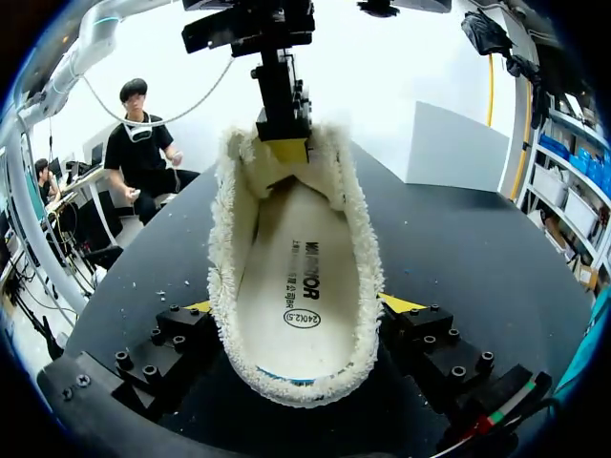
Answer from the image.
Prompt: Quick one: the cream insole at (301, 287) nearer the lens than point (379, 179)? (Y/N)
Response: Y

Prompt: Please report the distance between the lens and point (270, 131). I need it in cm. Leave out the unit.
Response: 9.6

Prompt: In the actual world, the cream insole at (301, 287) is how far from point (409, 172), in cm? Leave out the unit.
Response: 28.2

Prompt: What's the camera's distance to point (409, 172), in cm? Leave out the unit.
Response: 29.3

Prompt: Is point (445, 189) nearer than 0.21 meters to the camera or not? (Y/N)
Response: N

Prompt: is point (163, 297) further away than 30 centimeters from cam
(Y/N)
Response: N

